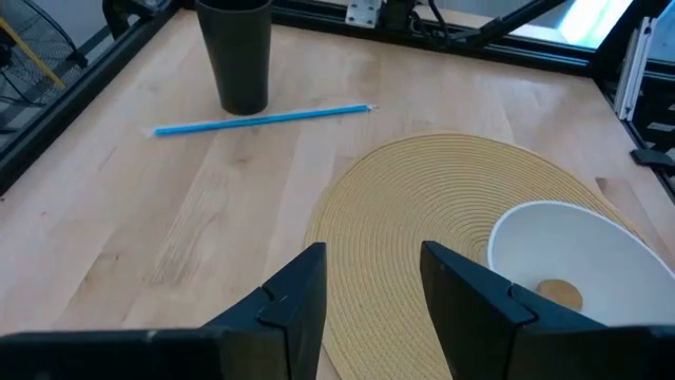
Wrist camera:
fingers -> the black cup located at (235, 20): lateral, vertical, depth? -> left: 11.2 centimetres, up: 10.0 centimetres and forward: 26.7 centimetres
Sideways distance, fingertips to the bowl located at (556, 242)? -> right: 18.6 centimetres
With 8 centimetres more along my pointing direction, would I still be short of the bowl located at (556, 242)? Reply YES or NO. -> YES
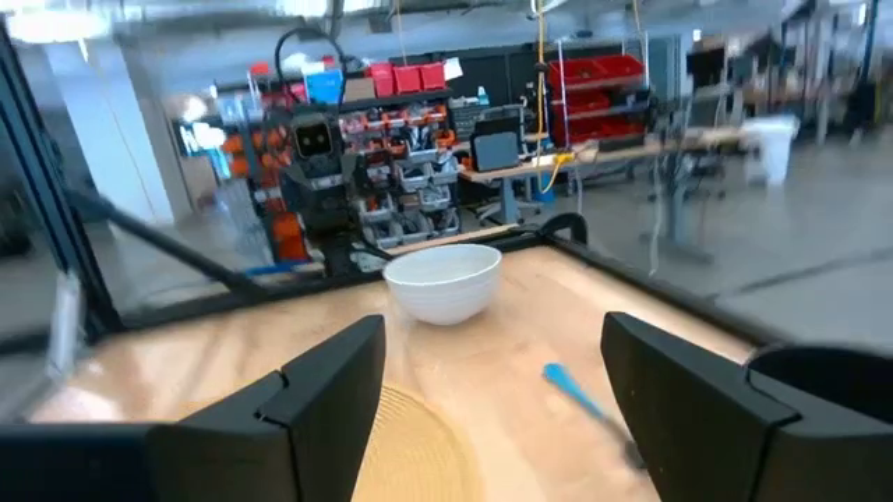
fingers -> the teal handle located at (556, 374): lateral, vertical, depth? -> right: 8.9 centimetres, down: 19.8 centimetres and forward: 26.0 centimetres
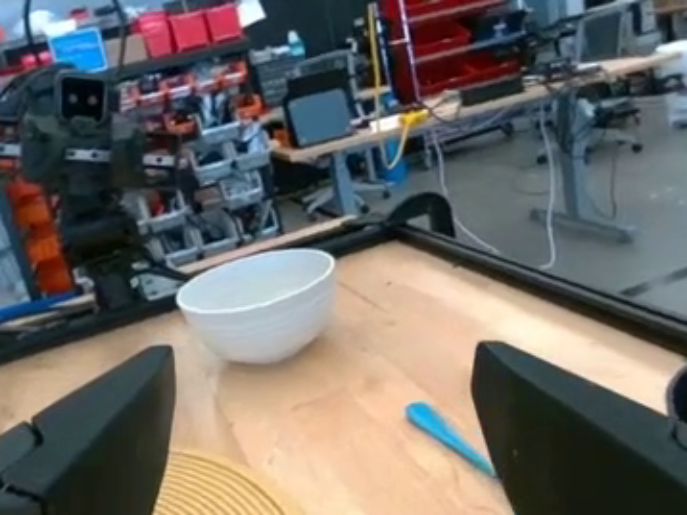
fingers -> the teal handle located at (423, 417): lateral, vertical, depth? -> right: 9.8 centimetres, down: 19.2 centimetres and forward: 26.2 centimetres
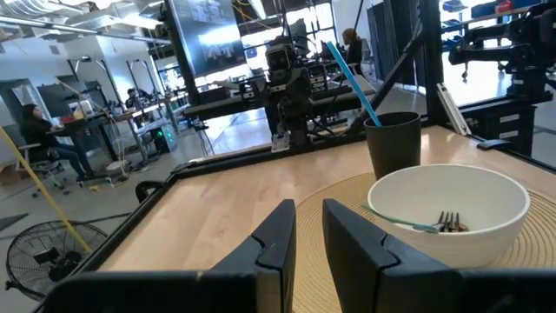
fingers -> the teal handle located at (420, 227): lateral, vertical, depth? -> right: 12.2 centimetres, down: 9.6 centimetres and forward: 13.2 centimetres
